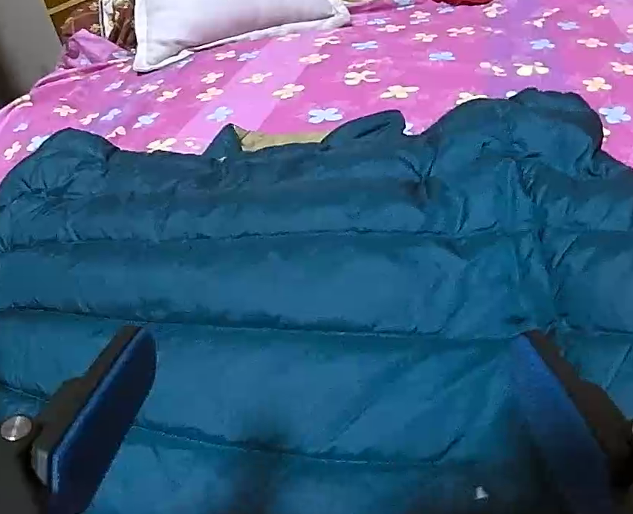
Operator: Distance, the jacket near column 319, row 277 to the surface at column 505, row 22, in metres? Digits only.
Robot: 0.642
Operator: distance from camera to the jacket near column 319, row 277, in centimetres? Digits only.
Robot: 20.9
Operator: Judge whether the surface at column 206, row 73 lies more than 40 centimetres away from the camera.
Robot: Yep.
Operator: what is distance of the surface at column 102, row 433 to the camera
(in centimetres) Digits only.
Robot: 8.4
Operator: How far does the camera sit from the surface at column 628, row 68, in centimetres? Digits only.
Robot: 45.3
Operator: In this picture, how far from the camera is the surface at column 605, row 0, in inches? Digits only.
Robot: 24.1
